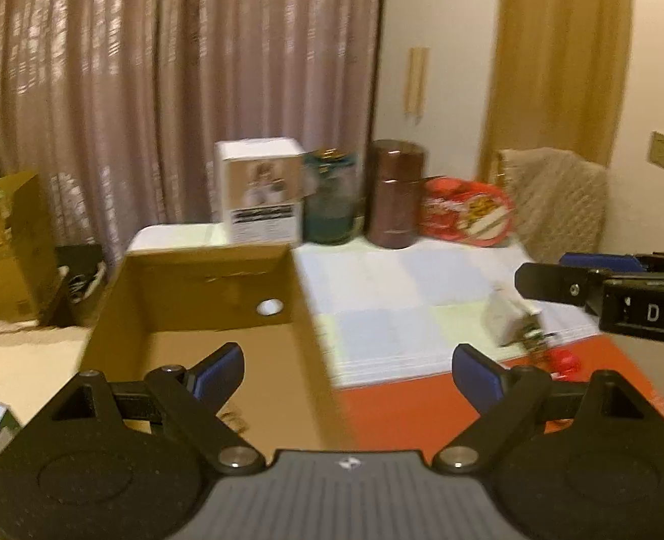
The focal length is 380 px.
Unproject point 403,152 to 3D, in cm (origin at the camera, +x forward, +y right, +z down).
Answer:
(64.7, 12.8, -21.1)

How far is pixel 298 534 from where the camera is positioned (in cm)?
4.4

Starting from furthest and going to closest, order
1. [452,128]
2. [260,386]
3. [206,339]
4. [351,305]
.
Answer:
[452,128]
[351,305]
[206,339]
[260,386]

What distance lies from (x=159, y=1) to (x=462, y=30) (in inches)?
44.17

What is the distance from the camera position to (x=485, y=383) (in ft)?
0.348

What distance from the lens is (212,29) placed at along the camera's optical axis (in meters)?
1.180

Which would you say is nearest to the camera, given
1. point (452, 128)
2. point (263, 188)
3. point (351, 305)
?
point (351, 305)

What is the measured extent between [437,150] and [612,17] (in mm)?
685

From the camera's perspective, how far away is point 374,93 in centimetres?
143.0

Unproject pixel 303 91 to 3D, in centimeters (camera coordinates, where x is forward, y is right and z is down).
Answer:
(137.5, -12.0, -70.4)

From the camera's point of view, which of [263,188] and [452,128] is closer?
[263,188]

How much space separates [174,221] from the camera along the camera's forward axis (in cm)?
151.4

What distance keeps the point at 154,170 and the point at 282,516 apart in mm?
1616

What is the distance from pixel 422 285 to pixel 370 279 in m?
0.088

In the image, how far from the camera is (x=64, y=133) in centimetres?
122.8

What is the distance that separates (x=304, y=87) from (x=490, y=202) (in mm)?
976

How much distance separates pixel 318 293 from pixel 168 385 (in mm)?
507

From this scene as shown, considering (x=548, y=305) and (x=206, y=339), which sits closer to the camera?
(x=206, y=339)

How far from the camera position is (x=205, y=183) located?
4.855 feet

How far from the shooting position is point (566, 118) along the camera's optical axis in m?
0.783

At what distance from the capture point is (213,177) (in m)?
1.465

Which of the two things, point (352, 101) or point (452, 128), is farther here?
point (352, 101)

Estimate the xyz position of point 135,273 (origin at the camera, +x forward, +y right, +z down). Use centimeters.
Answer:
(42.5, -24.5, 0.6)
